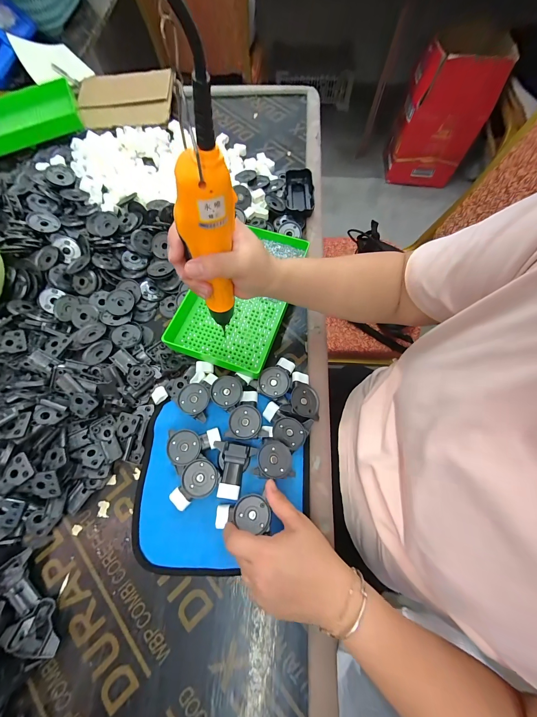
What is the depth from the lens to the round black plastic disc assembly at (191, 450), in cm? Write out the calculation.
Edges: (167, 441), (220, 441)
Actual size across the line of sight: about 6.9 cm
Size in the image = 220 - 167 = 53 px
Focal length: about 270 px
Depth = focal length * actual size / size in the image = 270 * 6.9 / 53 = 35.2 cm
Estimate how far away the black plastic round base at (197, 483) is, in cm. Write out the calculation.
Edges: (170, 501), (214, 467)
Actual size across the line of sight: about 7.0 cm
Size in the image = sqrt((214 - 170)^2 + (501 - 467)^2) = 56 px
Depth = focal length * actual size / size in the image = 270 * 7.0 / 56 = 33.8 cm
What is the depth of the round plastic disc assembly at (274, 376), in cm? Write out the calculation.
Edges: (287, 359), (265, 396)
Actual size across the line of sight: about 6.1 cm
Size in the image = sqrt((287 - 265)^2 + (396 - 359)^2) = 43 px
Depth = focal length * actual size / size in the image = 270 * 6.1 / 43 = 38.3 cm
